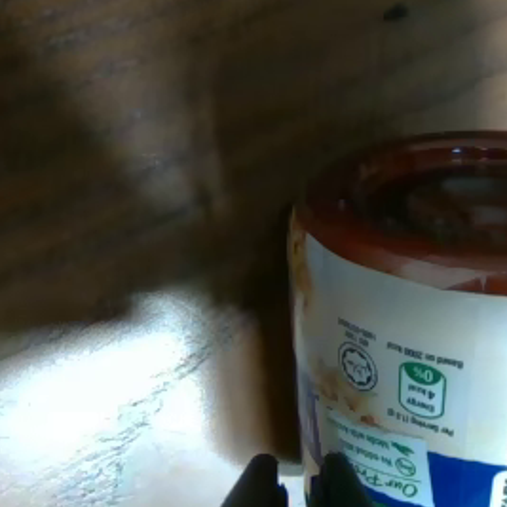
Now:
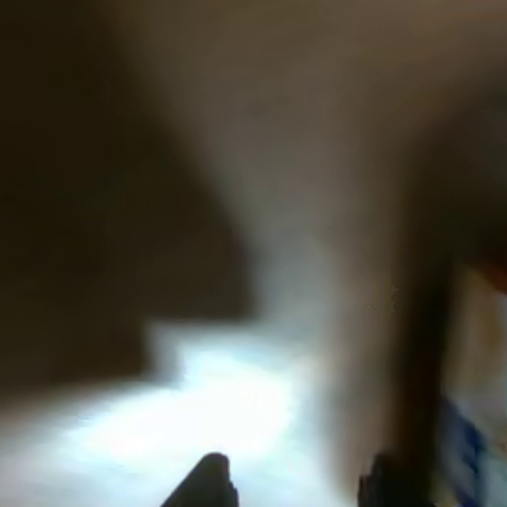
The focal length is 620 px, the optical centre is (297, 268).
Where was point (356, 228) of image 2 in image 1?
[189, 162]
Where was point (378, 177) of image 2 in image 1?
[210, 103]
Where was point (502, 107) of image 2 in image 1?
[347, 23]
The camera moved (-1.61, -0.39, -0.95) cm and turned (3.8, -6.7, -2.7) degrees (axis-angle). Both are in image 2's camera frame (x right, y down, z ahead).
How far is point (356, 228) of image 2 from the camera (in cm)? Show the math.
In image 1: (189, 162)
Lens distortion: small
Without the rotation = (189, 162) rotated by (-3.8, 6.7, 2.7) degrees = (267, 202)
Disparity in x = 267 - 356 = -89 px
Pixels from centre = 267 - 297 = -30 px
Depth = (focal length · move right - pixels from centre · move ahead) / disparity = (620 · (-1.61) - (-30) · (-0.95)) / (-89) = (-998.2 - 28.5) / (-89) = -1026.7 / (-89) = 11.5 cm
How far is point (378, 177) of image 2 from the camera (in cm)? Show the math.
In image 1: (210, 103)
Lens distortion: small
Without the rotation = (210, 103) rotated by (-3.8, 6.7, 2.7) degrees = (291, 145)
Disparity in x = 291 - 378 = -87 px
Pixels from centre = 291 - 297 = -6 px
Depth = (focal length · move right - pixels from centre · move ahead) / disparity = (620 · (-1.61) - (-6) · (-0.95)) / (-87) = (-998.2 - 5.7) / (-87) = -1003.9 / (-87) = 11.5 cm
